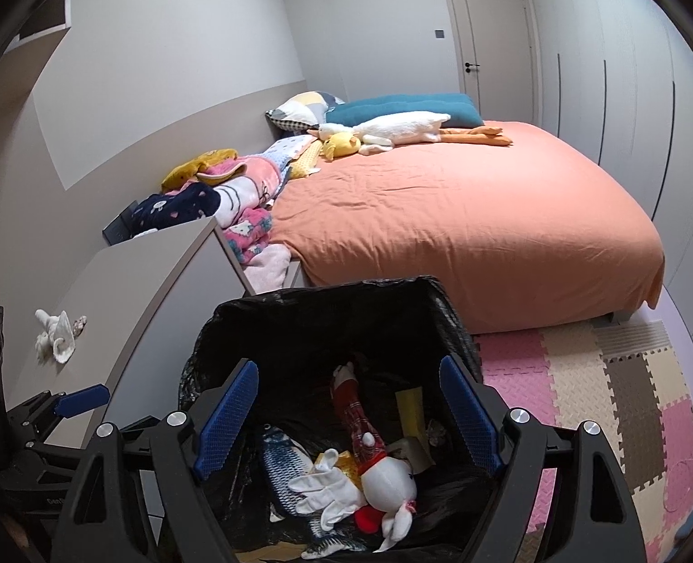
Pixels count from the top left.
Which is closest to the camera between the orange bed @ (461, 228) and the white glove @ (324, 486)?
white glove
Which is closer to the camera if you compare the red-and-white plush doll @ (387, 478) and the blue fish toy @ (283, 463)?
red-and-white plush doll
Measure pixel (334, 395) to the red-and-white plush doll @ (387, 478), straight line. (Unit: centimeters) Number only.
16.3
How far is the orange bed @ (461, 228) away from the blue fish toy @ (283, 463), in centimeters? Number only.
75.7
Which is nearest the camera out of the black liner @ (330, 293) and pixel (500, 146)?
black liner @ (330, 293)
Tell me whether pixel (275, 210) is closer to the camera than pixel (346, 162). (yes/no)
yes
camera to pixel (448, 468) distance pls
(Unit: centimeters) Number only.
30.7
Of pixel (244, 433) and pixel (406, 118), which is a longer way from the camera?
pixel (406, 118)
